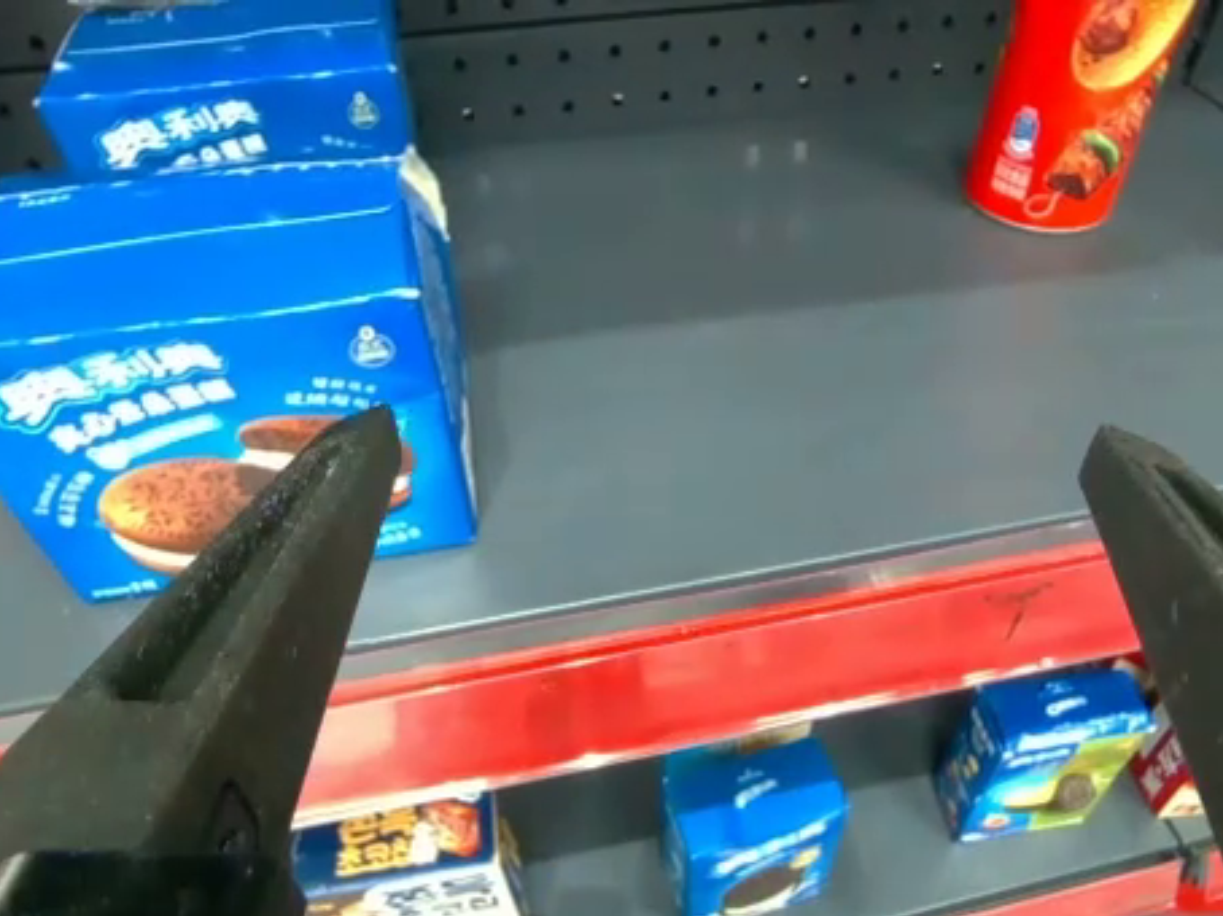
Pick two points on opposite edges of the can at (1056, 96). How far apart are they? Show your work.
Actual size ≈ 6.1 cm
Endpoints: (997, 77), (1142, 125)
Size in pixels = √((1142 − 997)² + (125 − 77)²) = 153 px
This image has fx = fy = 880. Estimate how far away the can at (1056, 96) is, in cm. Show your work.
Distance = focal length × actual size ÷ size in pixels = 880 × 6.1 ÷ 153 = 35.1 cm
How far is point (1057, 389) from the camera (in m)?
0.32
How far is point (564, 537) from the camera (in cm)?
26.8
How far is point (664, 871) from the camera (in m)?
0.59
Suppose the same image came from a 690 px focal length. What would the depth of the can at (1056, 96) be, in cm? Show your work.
Distance = focal length × actual size ÷ size in pixels = 690 × 6.1 ÷ 153 = 27.5 cm
